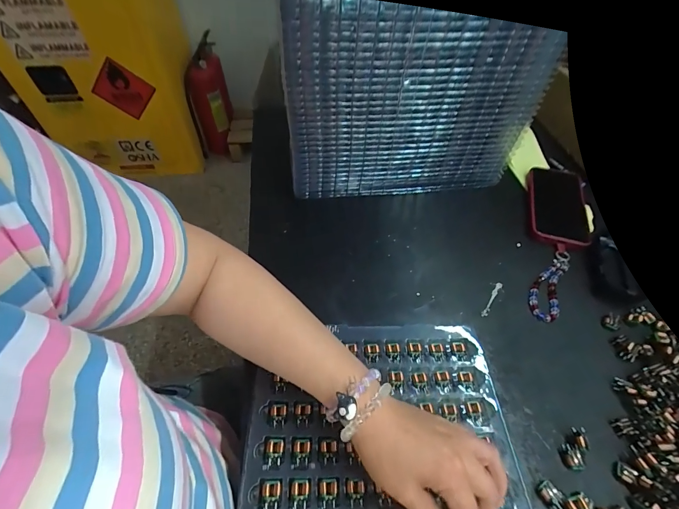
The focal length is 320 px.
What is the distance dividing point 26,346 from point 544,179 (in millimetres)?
644

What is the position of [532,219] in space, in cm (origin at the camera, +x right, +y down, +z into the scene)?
(28.9, -5.3, 48.4)

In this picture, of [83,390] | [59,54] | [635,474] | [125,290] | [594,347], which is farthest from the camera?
[59,54]

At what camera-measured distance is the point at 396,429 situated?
0.779 feet

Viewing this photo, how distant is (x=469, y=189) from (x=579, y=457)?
1.261 ft

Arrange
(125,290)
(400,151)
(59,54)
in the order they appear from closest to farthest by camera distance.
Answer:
(125,290), (400,151), (59,54)

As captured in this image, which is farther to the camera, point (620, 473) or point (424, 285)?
point (424, 285)

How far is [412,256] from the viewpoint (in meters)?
0.446

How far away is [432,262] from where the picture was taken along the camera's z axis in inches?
17.42

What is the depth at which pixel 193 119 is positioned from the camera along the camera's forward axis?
5.136 ft

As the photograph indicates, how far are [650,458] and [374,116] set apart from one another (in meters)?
0.447

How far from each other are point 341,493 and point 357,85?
1.378 ft

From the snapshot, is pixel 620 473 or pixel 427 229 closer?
pixel 620 473

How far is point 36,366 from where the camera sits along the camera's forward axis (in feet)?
0.418

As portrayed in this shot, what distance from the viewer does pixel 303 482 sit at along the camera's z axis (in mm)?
276

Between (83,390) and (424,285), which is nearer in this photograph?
(83,390)

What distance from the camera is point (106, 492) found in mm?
126

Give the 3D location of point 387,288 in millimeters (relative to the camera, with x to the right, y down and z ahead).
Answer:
(62, 44, 415)

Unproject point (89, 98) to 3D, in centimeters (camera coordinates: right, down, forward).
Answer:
(-111.7, -69.6, 144.3)

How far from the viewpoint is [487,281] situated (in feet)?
1.396

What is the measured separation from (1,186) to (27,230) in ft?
0.065

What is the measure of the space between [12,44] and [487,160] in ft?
6.225

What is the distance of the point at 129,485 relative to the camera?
13.3 centimetres
